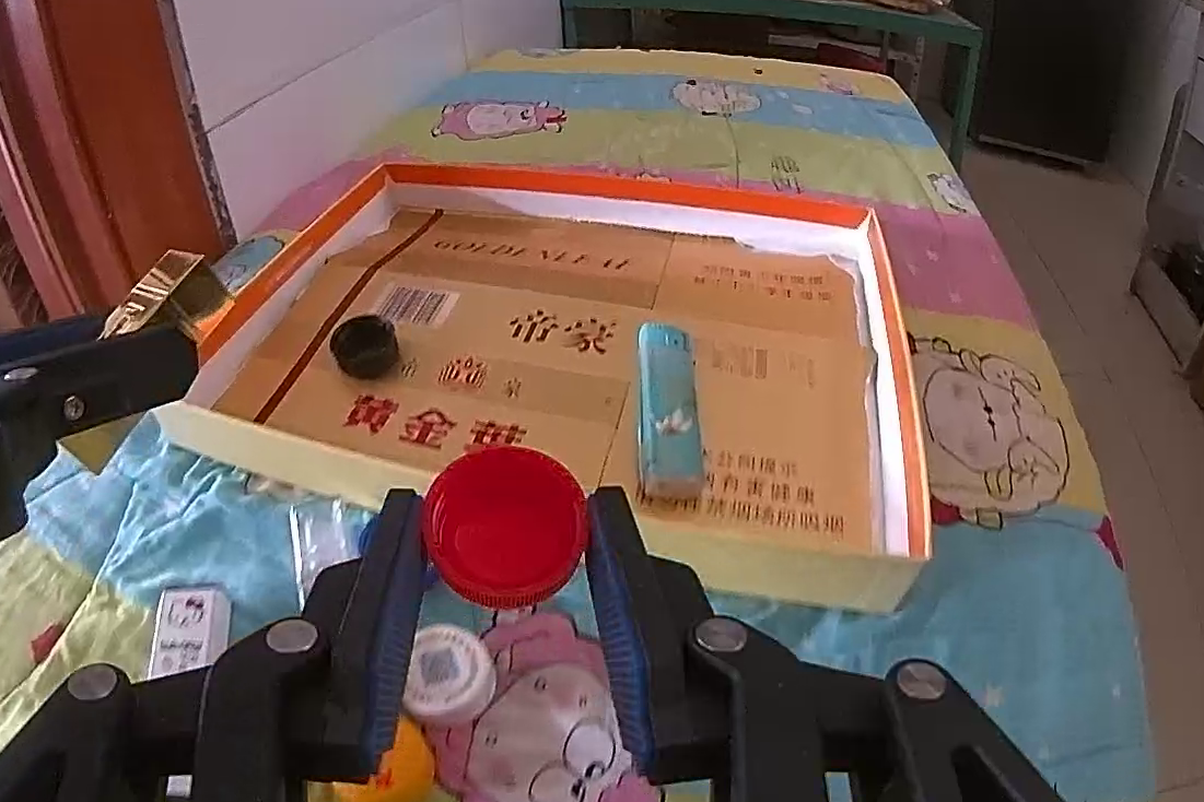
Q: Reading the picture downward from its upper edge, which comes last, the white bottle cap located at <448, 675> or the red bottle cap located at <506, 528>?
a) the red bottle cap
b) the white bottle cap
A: b
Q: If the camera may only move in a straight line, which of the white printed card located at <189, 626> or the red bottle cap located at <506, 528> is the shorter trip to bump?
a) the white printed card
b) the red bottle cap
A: b
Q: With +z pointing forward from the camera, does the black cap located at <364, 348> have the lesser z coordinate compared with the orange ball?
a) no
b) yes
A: a
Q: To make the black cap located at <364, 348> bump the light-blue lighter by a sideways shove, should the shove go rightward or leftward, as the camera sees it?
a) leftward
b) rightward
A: b
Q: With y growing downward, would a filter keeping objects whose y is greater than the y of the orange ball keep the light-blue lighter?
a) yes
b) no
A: b
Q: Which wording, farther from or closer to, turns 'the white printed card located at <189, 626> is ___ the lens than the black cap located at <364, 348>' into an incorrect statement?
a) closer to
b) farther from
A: b
